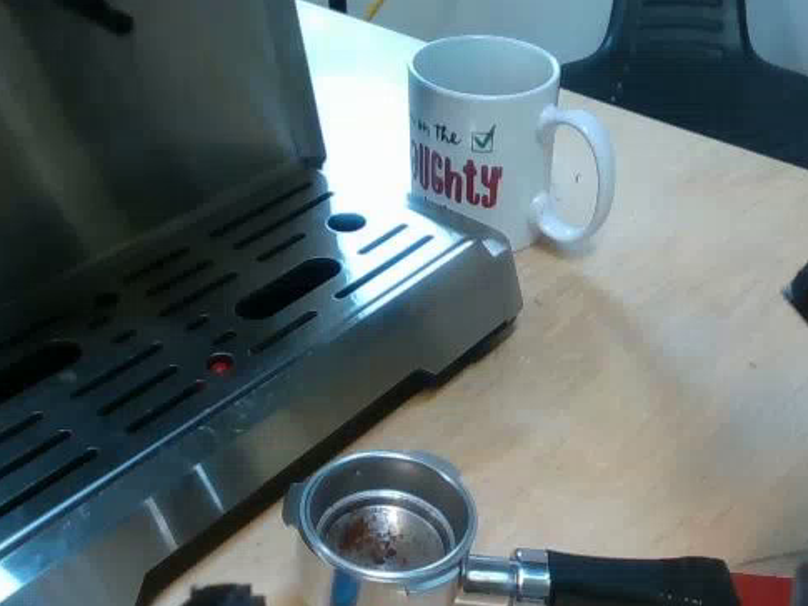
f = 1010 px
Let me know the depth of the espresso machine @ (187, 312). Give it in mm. Approx. 426 millimetres
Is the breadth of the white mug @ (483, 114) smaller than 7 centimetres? No
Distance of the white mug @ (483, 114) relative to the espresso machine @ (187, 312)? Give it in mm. Approx. 187 millimetres
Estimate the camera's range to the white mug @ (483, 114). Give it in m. Approx. 0.514 metres
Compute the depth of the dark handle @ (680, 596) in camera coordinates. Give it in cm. Approx. 36.0 centimetres
